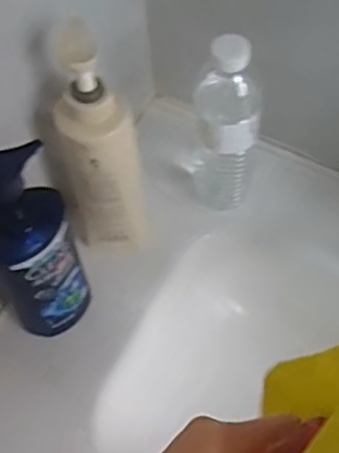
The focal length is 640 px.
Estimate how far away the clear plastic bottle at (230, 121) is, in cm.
61.5
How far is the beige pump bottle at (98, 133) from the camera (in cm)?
59.2
